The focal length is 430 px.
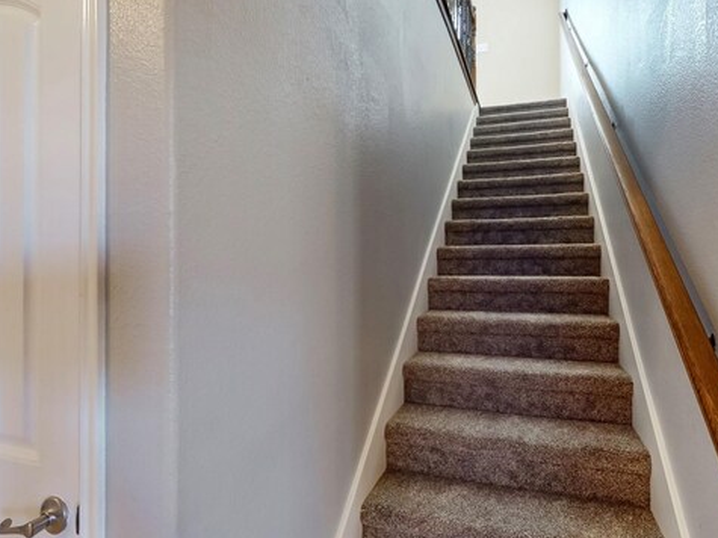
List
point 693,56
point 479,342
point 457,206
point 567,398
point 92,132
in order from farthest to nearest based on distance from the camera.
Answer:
1. point 457,206
2. point 479,342
3. point 567,398
4. point 693,56
5. point 92,132

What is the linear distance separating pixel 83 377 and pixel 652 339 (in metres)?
1.50

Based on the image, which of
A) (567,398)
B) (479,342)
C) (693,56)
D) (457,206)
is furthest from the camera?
(457,206)

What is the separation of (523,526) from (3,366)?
1348 millimetres

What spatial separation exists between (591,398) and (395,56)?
161cm

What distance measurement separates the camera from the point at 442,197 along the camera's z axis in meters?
2.67

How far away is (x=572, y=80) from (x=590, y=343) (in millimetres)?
2652

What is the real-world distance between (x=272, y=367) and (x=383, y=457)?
0.84 metres

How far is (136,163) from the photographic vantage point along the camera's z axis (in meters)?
0.73

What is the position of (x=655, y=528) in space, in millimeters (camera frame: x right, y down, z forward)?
(877, 765, 1200)

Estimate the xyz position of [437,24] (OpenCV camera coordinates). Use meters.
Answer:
(0.52, -1.59, 2.70)

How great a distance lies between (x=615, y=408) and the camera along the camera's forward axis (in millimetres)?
1526

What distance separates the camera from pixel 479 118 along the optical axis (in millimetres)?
4075

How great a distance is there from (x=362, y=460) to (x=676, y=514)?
0.91m

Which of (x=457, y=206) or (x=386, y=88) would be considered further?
(x=457, y=206)

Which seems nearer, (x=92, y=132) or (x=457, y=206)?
(x=92, y=132)

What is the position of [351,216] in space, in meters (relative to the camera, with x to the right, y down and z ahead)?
(-0.02, -0.17, 1.37)

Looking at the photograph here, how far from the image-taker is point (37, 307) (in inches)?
32.2

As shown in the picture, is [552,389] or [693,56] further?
[552,389]

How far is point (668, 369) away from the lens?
1146mm

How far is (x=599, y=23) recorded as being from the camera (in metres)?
2.27

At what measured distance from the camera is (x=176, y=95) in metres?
0.72

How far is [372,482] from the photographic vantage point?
1.51 m
